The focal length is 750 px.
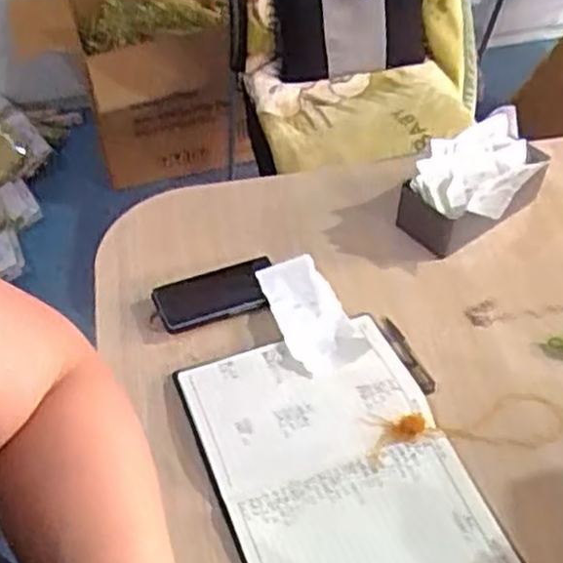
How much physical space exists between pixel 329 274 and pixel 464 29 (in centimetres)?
108.0

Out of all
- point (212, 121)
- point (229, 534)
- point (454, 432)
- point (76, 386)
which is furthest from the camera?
point (212, 121)

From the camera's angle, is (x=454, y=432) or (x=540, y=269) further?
(x=540, y=269)

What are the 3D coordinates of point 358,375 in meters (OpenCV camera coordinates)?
(0.085, 0.105, 0.851)

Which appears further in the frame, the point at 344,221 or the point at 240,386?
the point at 344,221

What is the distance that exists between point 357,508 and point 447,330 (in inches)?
10.37

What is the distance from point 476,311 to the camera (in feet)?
3.10

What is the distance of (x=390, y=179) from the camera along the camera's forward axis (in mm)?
1074

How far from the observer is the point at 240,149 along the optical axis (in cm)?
194.4

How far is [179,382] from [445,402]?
0.30m

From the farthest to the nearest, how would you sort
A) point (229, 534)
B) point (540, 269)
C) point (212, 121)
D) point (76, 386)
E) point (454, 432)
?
point (212, 121), point (540, 269), point (454, 432), point (229, 534), point (76, 386)

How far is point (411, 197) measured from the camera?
994 mm

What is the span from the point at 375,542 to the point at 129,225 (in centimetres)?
55.6

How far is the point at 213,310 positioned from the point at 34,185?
1.29m

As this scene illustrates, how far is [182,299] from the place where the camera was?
3.122 ft

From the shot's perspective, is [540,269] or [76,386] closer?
[76,386]

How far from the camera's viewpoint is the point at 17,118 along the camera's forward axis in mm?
2160

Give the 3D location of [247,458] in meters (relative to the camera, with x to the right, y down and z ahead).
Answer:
(-0.036, 0.188, 0.793)

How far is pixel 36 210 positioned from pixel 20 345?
177.2cm

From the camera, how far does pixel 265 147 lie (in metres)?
1.59

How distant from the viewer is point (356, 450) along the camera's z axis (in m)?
0.80

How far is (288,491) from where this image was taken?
0.77 m

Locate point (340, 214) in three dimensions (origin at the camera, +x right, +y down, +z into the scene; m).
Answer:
(0.077, -0.090, 1.048)
